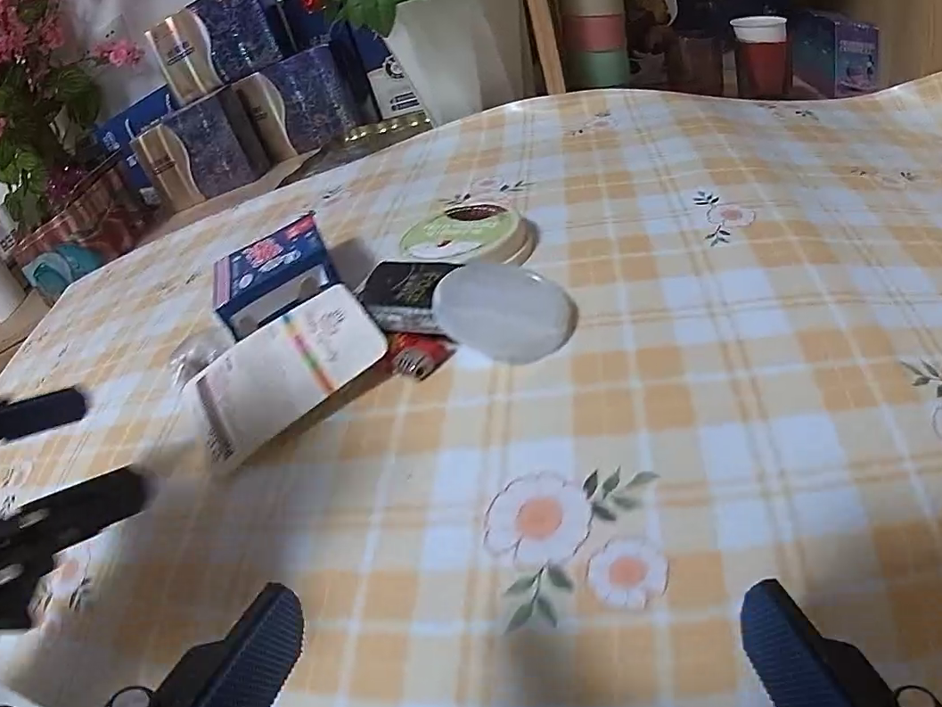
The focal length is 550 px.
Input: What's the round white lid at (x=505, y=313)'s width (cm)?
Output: 6.7 cm
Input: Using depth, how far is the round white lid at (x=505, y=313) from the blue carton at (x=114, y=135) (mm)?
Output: 1053 mm
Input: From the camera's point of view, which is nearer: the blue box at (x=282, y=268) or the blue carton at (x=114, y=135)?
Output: the blue box
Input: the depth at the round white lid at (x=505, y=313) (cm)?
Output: 25.5 cm
